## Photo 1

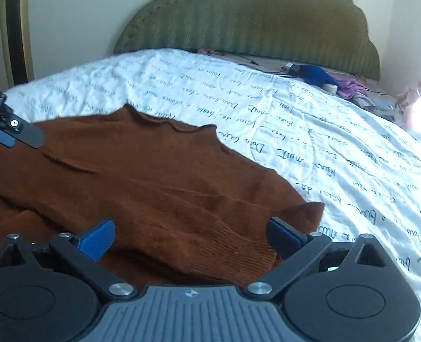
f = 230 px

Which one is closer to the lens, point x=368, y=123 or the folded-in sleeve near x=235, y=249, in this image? I'd say the folded-in sleeve near x=235, y=249.
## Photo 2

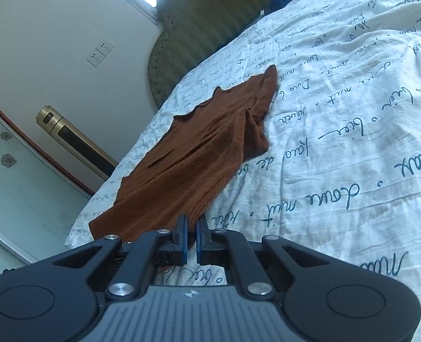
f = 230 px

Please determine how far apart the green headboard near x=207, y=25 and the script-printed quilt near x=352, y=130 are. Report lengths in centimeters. Somewhere around 138.4 centimetres.
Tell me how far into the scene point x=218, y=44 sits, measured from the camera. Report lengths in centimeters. Maybe 132.7 centimetres.
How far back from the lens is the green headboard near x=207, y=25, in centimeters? About 126.4 centimetres.
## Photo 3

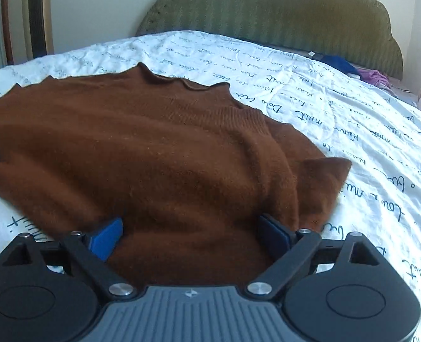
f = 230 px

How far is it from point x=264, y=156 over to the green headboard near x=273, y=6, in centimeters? Best guess: 121.5 centimetres.
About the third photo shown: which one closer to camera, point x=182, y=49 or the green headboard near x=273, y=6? It's point x=182, y=49.
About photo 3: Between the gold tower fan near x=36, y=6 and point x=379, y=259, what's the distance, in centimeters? I'd say 116.0 centimetres.
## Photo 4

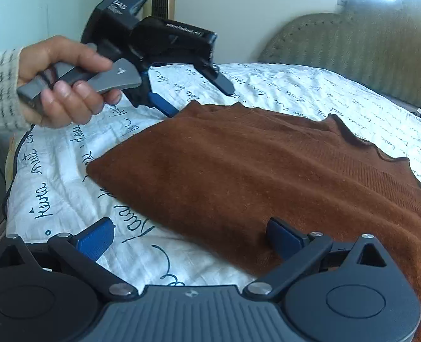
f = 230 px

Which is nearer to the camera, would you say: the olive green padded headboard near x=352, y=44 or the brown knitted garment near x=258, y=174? The closer one is the brown knitted garment.
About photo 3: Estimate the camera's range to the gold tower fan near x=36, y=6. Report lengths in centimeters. I'd say 58.7 centimetres.
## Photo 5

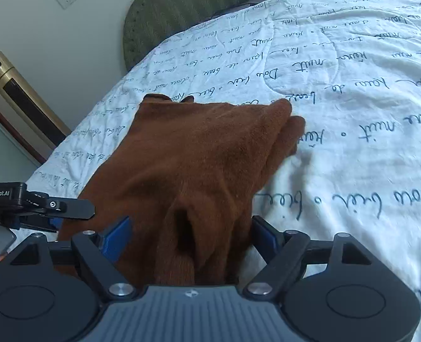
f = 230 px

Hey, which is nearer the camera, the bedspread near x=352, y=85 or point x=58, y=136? Going with the bedspread near x=352, y=85.
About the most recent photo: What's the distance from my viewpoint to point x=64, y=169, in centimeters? 43.1 centimetres from the camera.
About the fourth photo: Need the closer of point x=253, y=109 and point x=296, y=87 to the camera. Point x=253, y=109.
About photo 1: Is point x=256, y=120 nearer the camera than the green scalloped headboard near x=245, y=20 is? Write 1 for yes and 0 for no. 1
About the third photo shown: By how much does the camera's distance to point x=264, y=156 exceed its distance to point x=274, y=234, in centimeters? It's 7.8 centimetres farther away.
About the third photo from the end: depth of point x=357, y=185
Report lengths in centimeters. That's 20.4 centimetres.
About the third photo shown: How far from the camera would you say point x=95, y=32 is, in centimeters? I'd estimate 92.6 centimetres.
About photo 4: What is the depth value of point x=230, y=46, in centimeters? That's 103.6 centimetres.
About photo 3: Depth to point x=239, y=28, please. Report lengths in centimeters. Its depth is about 105.8 centimetres.
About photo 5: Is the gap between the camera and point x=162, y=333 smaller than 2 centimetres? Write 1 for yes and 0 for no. 0
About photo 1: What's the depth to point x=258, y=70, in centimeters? I'd estimate 96.8 centimetres.
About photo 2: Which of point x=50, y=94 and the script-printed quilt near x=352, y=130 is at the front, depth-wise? The script-printed quilt near x=352, y=130 sits closer.
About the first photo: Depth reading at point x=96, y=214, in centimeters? 21.4 centimetres.
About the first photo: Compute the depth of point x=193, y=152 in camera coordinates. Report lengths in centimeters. 32.3 centimetres, roughly.
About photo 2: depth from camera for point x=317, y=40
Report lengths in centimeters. 35.0 centimetres, roughly.
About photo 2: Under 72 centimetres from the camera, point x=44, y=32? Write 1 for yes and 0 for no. 0
